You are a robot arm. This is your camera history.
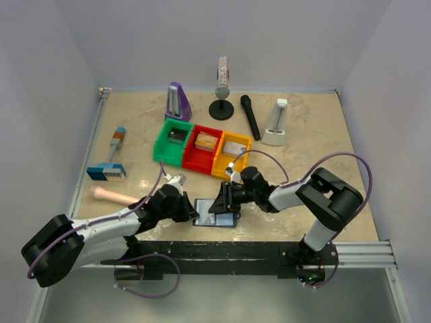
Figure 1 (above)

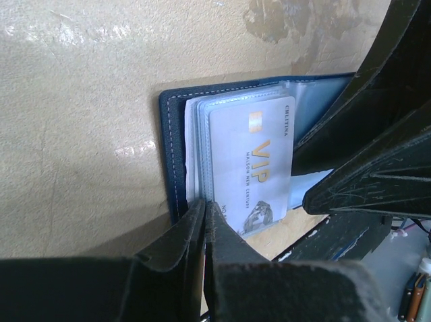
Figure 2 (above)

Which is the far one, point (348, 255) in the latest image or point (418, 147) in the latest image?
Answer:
point (348, 255) in the latest image
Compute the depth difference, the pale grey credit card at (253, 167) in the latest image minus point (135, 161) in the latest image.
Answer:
2.7 cm
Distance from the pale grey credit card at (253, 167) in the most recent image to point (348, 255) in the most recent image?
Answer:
24.5 cm
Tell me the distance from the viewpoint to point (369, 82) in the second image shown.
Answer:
14.7 cm
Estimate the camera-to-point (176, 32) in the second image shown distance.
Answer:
12.0 cm
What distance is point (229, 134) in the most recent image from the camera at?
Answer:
13.4 cm
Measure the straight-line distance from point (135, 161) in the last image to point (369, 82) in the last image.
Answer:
13.5 cm
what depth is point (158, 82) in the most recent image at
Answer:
12.1 cm
